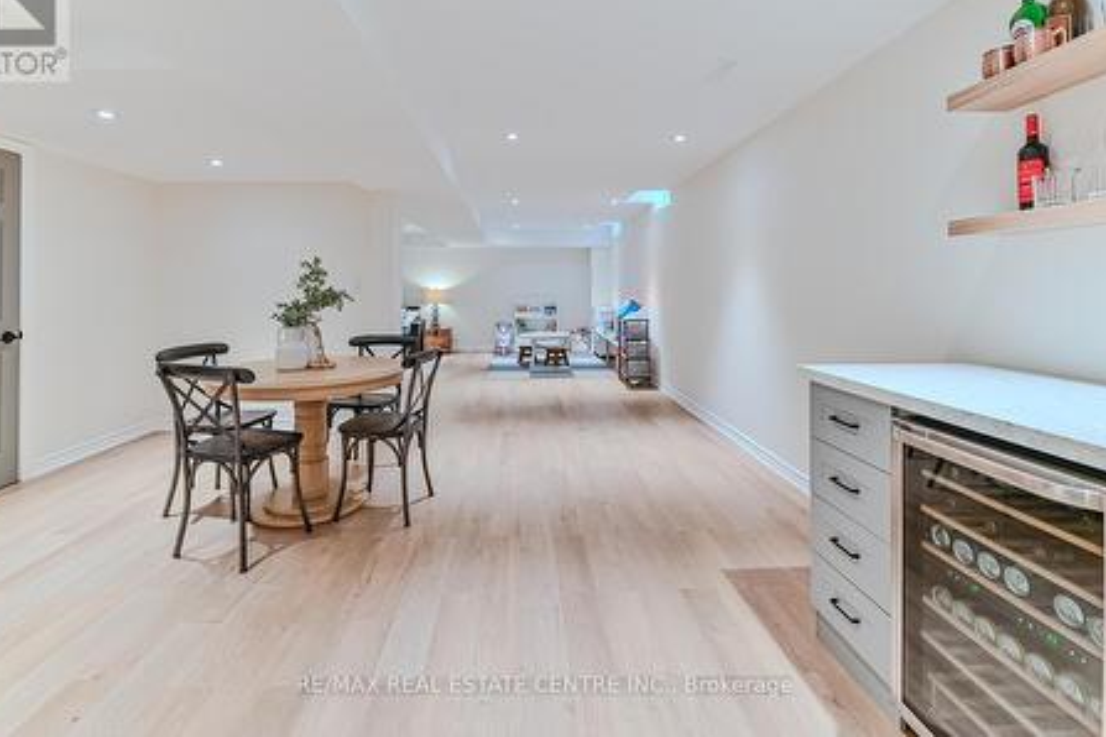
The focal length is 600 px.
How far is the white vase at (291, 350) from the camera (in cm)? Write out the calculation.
Edge pixels: (294, 326), (294, 370)
Actual size ≈ 25.0 cm
Size in the image = 370 − 326 = 44 px
Depth = focal length × actual size / size in the image = 600 × 25.0 / 44 = 340.9 cm
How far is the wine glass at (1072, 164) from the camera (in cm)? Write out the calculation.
Edge pixels: (1065, 125), (1053, 203)
Actual size ≈ 24.3 cm
Size in the image = √((1065 − 1053)² + (203 − 125)²) = 79 px
Depth = focal length × actual size / size in the image = 600 × 24.3 / 79 = 184.6 cm
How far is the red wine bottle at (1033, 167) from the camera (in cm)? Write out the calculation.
Edge pixels: (1032, 113), (1032, 208)
Actual size ≈ 30.1 cm
Size in the image = 208 − 113 = 95 px
Depth = focal length × actual size / size in the image = 600 × 30.1 / 95 = 190.1 cm
